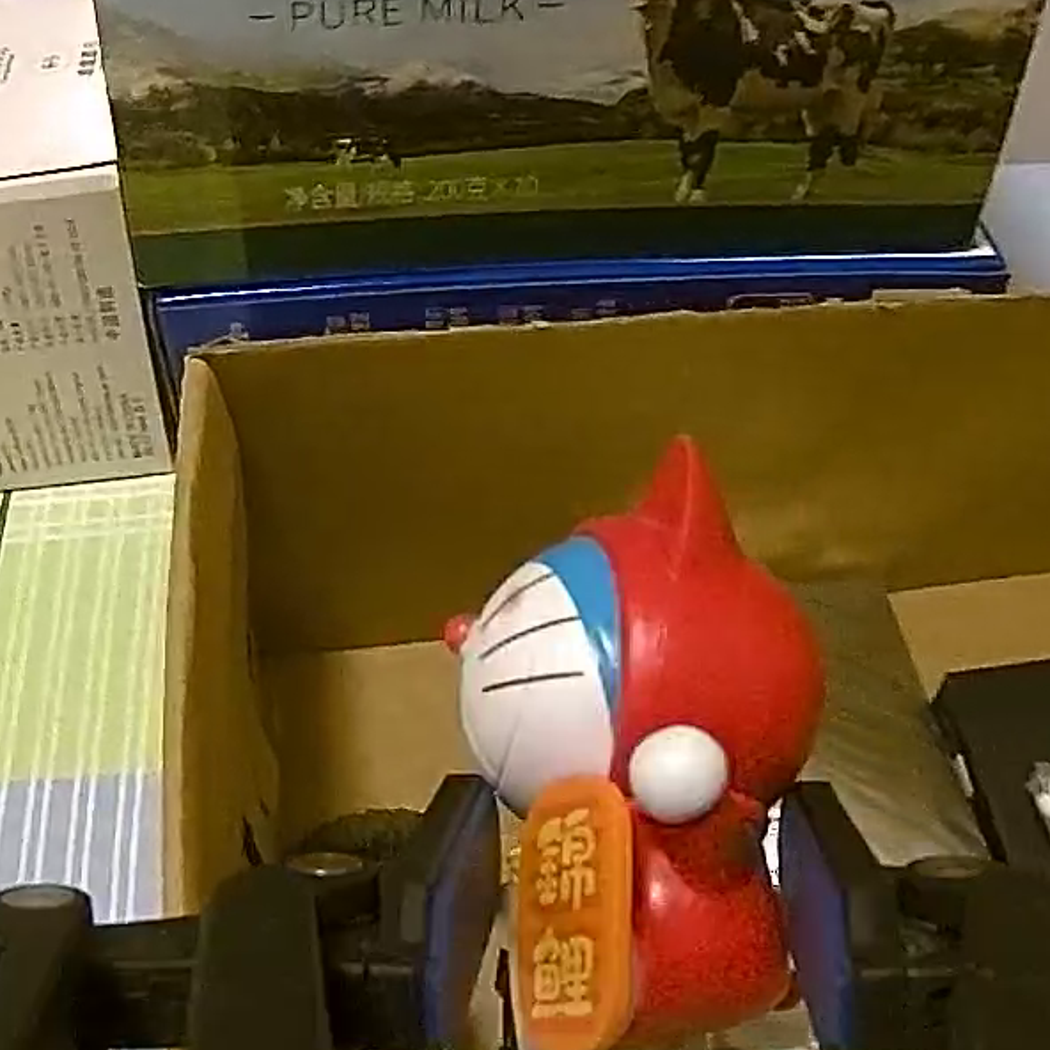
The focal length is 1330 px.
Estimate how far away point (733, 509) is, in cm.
39.7
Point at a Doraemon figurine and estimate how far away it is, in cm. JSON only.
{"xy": [637, 655], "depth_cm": 14.3}
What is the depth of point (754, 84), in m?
0.373
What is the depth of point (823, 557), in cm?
42.4
